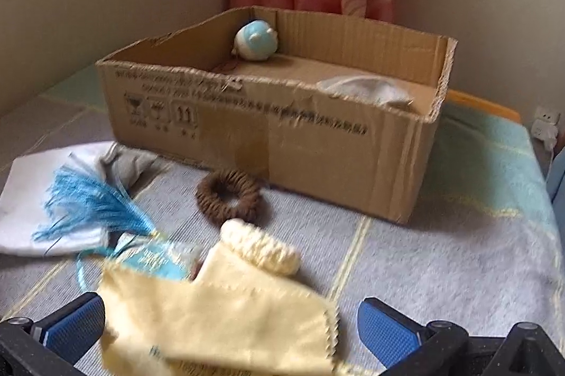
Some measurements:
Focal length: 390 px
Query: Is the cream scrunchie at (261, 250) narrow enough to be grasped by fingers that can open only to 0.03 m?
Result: yes
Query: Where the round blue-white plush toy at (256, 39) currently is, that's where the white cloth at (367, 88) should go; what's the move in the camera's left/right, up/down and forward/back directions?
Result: left 0.094 m, up 0.082 m, forward 0.086 m
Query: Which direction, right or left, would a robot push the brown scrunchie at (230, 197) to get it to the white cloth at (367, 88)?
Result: right
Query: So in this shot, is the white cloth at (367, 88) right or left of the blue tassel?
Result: right
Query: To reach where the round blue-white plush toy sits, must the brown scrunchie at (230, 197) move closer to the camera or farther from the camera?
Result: farther
